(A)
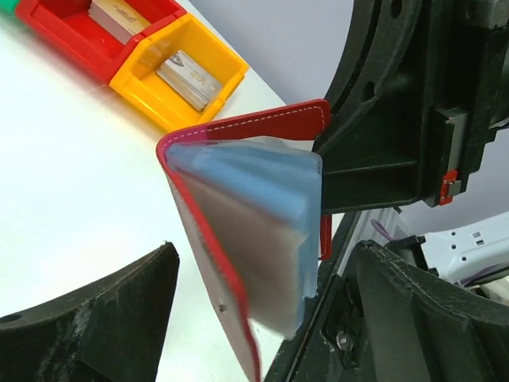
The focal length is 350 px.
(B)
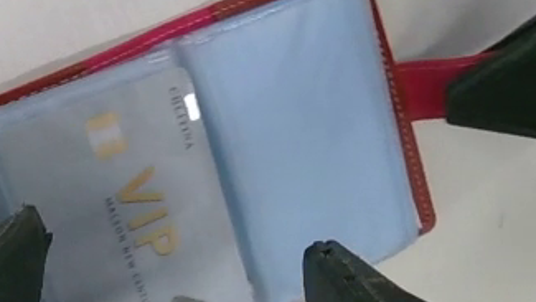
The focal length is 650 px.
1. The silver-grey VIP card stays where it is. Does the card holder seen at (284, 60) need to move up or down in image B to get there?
down
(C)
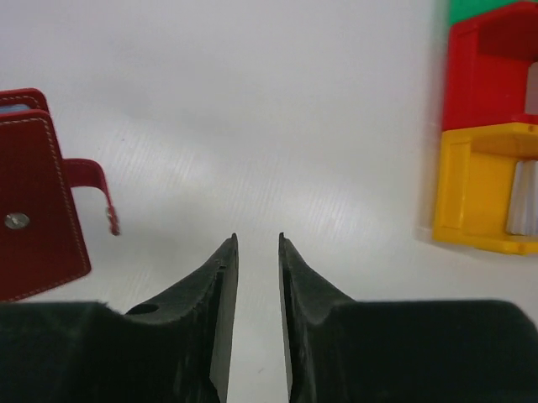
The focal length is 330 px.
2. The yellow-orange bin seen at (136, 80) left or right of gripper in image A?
left
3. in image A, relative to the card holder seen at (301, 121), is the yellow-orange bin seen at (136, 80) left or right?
left
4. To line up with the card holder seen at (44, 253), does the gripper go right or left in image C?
left
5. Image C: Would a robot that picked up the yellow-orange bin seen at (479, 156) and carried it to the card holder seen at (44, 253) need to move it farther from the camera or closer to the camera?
closer
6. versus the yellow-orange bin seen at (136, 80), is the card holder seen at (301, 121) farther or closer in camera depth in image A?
closer
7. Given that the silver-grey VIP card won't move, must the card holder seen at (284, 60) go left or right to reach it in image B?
left
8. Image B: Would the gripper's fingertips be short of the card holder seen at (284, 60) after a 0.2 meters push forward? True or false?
False.
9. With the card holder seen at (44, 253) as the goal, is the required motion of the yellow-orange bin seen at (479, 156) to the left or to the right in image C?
left
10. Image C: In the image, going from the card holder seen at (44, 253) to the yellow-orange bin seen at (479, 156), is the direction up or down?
up
